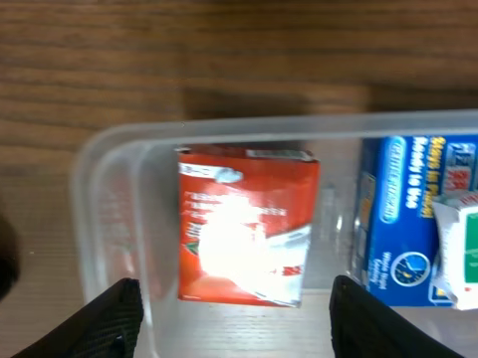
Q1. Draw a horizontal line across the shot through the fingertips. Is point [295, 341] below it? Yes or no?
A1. Yes

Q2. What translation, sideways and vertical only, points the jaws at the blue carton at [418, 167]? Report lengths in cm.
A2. 9.6 cm to the right and 0.7 cm up

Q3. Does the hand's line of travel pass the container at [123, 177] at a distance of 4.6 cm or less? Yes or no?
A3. No

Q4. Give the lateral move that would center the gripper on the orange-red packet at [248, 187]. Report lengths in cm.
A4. 1.1 cm to the right

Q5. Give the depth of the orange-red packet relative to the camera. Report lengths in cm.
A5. 15.8 cm

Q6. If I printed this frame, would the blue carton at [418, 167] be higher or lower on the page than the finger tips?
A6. Higher

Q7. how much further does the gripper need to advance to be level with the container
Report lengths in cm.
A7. 11.2 cm

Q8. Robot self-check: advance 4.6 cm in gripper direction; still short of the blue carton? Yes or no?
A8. Yes

